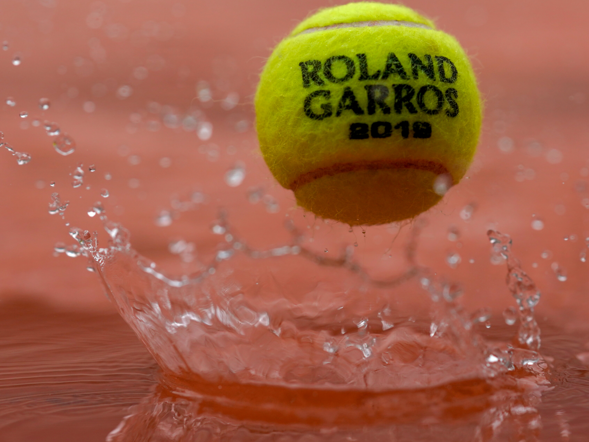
Tell me how far it is between the tennis ball at x=368, y=113 and pixel x=404, y=288. 10.6cm.
Pixel x=442, y=299 is it farther from camera than pixel x=404, y=288? (Y/N) N.
what depth is the tennis ball at x=368, y=113 at 30.9cm.
How far away from the viewer does pixel x=318, y=45 sit? 32.2cm.
How far away from the viewer does pixel x=243, y=332 sit? 33.6cm.
Measure pixel x=243, y=332 to pixel x=318, y=45, straight line. 9.3cm.
